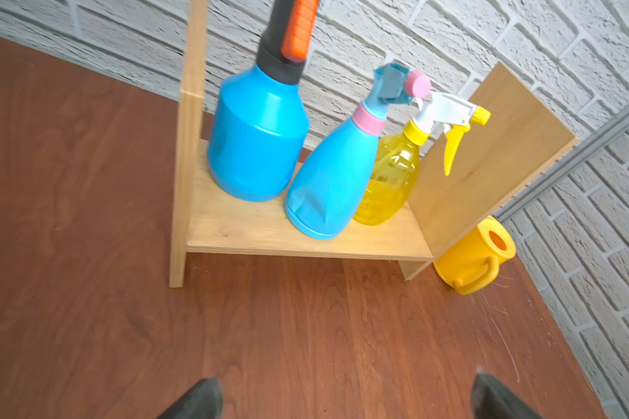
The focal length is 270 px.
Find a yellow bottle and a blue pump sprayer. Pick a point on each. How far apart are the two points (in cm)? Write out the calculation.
Yellow bottle: pixel (396, 166), depth ≈ 33.5 cm
Blue pump sprayer: pixel (326, 190), depth ≈ 28.5 cm
Difference across the image ≈ 8.9 cm
Depth difference = 33.5 − 28.5 = 5.0 cm
Straight-line distance = √(difference across the image² + depth difference²) = √(8.9² + 5.0²) = 10.2 cm
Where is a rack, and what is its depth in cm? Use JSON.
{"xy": [510, 150], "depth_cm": 34.0}
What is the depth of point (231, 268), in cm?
34.2
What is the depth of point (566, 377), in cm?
53.9
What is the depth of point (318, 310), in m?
0.366
